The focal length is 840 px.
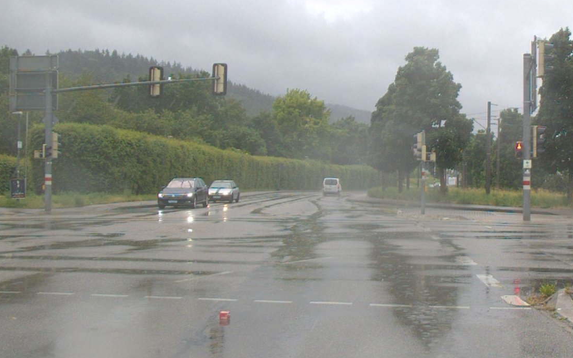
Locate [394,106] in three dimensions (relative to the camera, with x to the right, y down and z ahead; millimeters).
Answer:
(6834, -4363, 52731)

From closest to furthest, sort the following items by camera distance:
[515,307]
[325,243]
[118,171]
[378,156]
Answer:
[515,307] < [325,243] < [118,171] < [378,156]

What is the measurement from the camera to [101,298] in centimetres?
1062

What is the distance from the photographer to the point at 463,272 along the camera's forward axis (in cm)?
1334

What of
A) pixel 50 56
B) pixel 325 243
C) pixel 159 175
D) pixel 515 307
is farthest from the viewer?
pixel 159 175

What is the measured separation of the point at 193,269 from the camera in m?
13.7

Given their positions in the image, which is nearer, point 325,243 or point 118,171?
point 325,243

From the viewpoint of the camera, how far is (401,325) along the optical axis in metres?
8.50

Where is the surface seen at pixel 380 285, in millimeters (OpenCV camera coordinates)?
(1297, 1408, 11566)

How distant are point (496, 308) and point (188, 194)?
33.8 meters

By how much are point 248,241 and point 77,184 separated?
3219 centimetres

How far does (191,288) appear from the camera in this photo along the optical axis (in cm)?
1139

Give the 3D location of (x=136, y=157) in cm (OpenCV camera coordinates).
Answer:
(-933, -129, 5384)

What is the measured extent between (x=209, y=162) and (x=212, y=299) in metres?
64.9

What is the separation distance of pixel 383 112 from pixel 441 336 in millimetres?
56665

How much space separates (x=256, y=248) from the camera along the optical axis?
17.3 metres

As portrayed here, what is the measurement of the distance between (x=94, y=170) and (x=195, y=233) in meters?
30.1

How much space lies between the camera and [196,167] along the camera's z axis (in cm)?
6924

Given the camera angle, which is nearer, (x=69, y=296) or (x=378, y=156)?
(x=69, y=296)

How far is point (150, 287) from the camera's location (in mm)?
11407

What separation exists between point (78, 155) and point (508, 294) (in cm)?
4171

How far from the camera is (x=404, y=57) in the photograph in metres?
54.5

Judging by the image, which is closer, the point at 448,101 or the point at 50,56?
the point at 50,56
